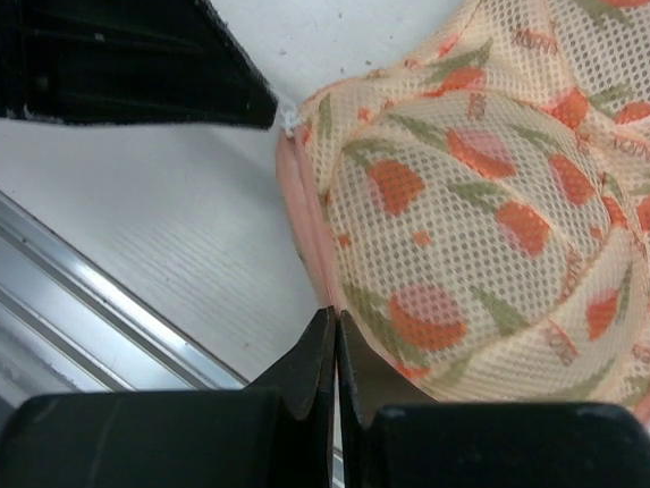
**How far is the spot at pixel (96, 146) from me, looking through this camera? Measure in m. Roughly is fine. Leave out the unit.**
0.27

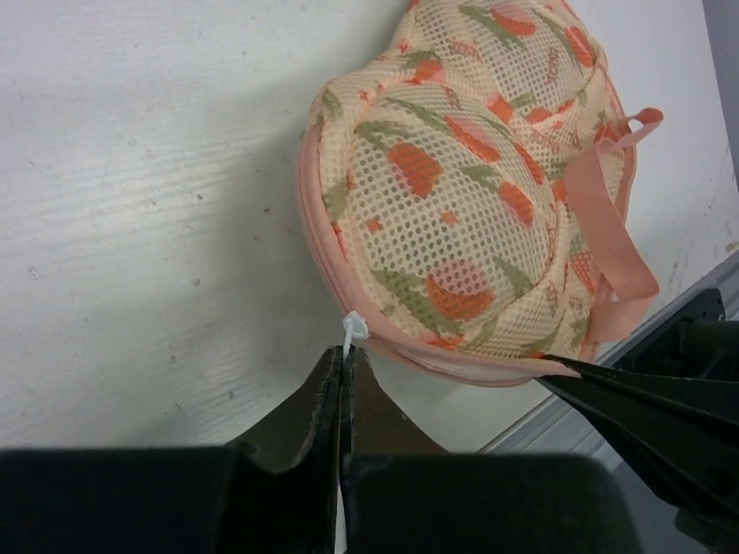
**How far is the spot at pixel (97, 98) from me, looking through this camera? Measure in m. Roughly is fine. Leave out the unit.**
0.19

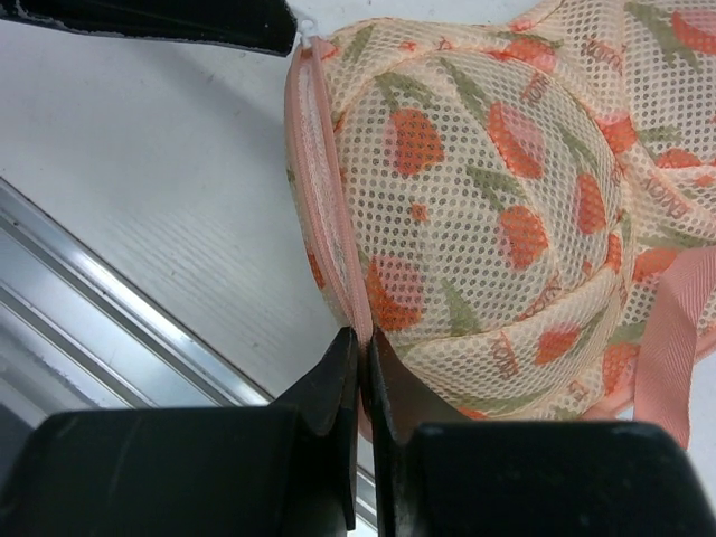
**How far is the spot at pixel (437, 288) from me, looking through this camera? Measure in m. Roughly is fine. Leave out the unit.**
0.15

